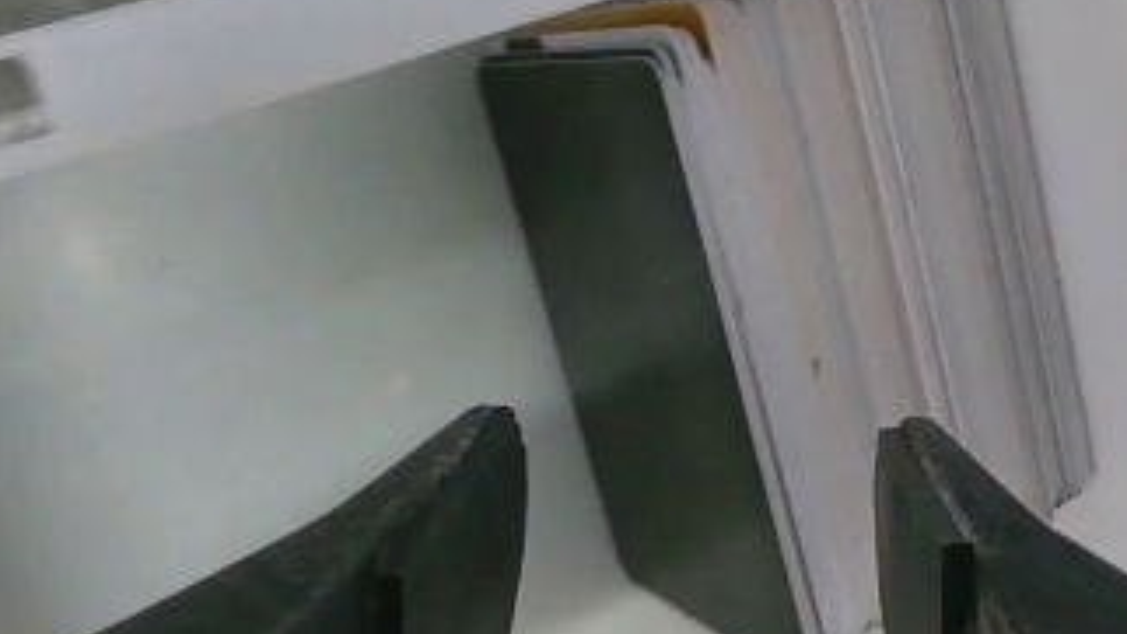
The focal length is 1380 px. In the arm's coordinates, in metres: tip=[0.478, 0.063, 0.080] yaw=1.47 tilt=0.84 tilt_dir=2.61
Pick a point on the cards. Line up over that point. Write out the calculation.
Cards: pixel (848, 232)
Where the gripper would land: (544, 326)
Gap right in the image: about 0.028 m
Gap up in the image: about 0.018 m
Image right, in the arm's axes = (cos(yaw), sin(yaw)) = (cos(1.47), sin(1.47)) = (0.101, 0.995)
Image up, in the arm's axes = (-sin(yaw), cos(yaw)) = (-0.995, 0.101)
Move = gap right * image right + gap up * image up = 0.028 * (0.101, 0.995) + 0.018 * (-0.995, 0.101) = (-0.015, 0.030) m
Goal = tip + move = (0.478, 0.063) + (-0.015, 0.030) = (0.463, 0.093) m
Distance to move = sqrt((-0.015)^2 + 0.030^2) = 0.034 m
Lined up to begin with (within 0.02 m)? 0.034 >= 0.02, so no
